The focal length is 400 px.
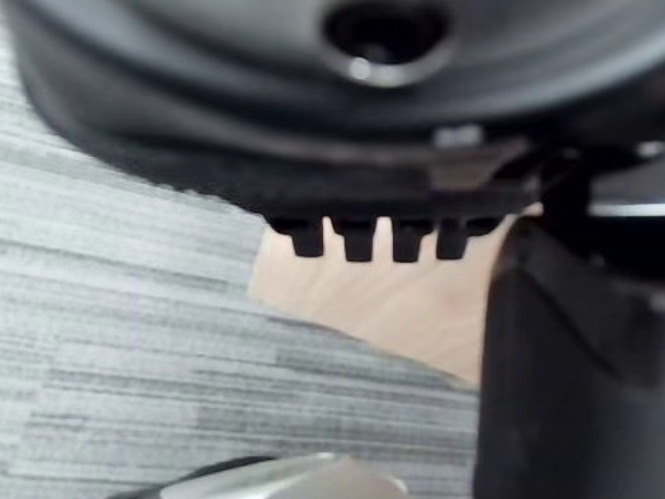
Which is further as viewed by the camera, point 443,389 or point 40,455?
point 443,389

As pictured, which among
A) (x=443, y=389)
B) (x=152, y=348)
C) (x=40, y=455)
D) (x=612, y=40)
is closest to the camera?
(x=612, y=40)

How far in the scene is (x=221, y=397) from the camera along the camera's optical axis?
0.500m

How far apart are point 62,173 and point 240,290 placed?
270 mm

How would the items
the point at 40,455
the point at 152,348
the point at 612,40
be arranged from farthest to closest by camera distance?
1. the point at 152,348
2. the point at 40,455
3. the point at 612,40

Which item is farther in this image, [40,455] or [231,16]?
[40,455]

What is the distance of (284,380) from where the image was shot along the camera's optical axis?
52.8cm

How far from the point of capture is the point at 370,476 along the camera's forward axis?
0.137 meters

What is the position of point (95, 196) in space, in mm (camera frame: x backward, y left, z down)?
(-575, 306, -67)

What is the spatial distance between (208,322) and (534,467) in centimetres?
53.3

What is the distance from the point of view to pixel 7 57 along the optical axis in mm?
625

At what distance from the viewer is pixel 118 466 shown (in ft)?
1.457

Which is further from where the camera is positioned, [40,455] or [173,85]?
[40,455]

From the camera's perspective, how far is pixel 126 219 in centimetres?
57.4

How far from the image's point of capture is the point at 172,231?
1.914 feet

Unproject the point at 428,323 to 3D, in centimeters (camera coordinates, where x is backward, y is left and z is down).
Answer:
(-40.9, -10.2, 8.1)

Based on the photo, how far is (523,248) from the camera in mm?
53

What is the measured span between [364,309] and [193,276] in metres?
0.259

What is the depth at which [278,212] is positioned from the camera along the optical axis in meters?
0.079

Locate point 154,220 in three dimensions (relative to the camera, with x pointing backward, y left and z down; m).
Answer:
(-0.583, 0.238, -0.036)

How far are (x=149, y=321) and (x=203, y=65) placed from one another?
1.756 ft

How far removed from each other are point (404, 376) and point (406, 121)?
1.865ft

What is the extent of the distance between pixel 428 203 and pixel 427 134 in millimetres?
19
